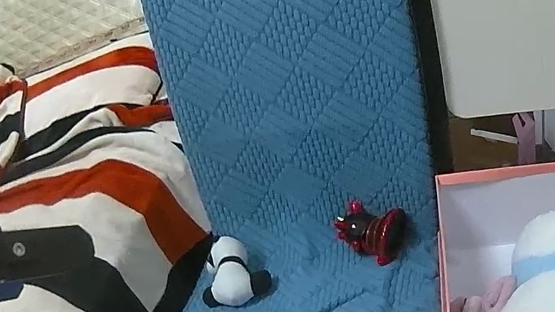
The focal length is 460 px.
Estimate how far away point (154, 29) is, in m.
0.564
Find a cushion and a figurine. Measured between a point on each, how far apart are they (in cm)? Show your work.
Cushion: pixel (291, 77), depth ≈ 56.5 cm
Figurine: pixel (371, 229), depth ≈ 60.9 cm
Difference in the image plane ≈ 22.1 cm
Depth difference = 60.9 - 56.5 = 4.4 cm
Distance = √(difference in the image plane² + depth difference²) = √(22.1² + 4.4²) = 22.5 cm
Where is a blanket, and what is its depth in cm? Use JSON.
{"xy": [24, 178], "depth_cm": 74.0}
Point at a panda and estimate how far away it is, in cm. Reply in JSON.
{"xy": [232, 278], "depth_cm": 59.6}
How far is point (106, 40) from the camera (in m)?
1.038
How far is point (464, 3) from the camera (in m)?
0.453
